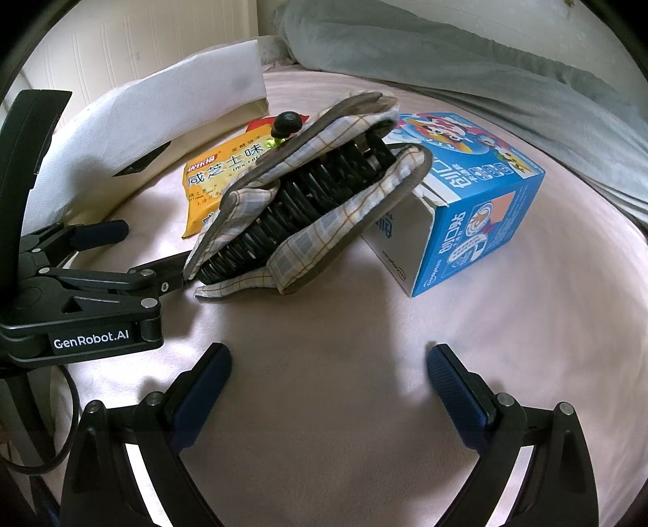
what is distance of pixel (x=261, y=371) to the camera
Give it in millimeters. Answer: About 104 mm.
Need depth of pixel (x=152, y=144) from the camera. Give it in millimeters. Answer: It's roughly 149 mm from the lens.
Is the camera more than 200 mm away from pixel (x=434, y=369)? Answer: no
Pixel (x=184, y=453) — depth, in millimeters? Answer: 79 mm from the camera.
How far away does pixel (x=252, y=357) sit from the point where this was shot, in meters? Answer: Looks like 0.108 m.
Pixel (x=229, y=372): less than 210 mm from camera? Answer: yes
